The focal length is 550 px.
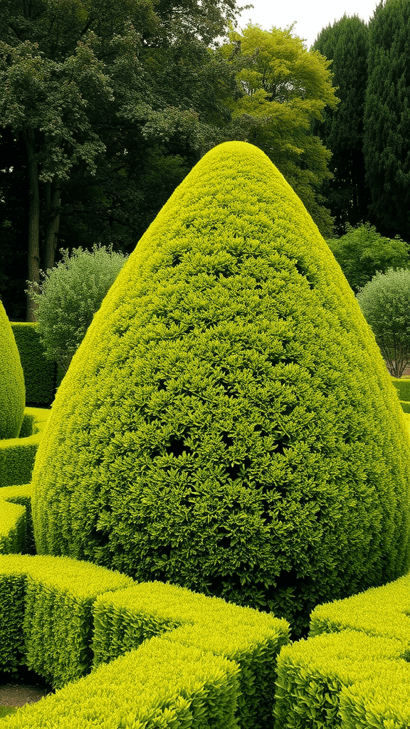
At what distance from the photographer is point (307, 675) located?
2.20m

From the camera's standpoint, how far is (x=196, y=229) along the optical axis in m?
3.83

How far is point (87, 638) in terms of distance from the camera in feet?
9.80

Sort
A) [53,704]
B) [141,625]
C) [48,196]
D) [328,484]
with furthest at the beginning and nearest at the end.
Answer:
[48,196]
[328,484]
[141,625]
[53,704]

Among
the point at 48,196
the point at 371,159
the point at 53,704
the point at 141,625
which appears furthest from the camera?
the point at 371,159

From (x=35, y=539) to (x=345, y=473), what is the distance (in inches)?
91.8

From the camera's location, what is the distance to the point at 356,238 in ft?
110

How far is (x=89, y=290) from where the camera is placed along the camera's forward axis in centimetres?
1789

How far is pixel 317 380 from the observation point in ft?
10.9

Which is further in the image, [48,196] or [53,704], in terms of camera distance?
[48,196]

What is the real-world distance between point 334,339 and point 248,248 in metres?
0.83

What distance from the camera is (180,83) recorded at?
87.0 feet

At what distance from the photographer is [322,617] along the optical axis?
272cm

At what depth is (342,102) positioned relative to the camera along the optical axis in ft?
147

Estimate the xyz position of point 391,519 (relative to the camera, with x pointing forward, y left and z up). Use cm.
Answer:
(344, -118, -98)

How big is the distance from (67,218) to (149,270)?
2759 centimetres

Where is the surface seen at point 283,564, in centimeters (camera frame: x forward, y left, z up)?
(306, -44, -112)

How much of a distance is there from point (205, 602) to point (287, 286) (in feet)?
6.46

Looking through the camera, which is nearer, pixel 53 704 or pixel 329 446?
pixel 53 704

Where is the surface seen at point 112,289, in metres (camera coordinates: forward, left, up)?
(4.33, 0.73, 0.60)

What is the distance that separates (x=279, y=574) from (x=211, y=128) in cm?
2536

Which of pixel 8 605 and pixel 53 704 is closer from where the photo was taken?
pixel 53 704

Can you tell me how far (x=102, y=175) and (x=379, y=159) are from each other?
23.1 m
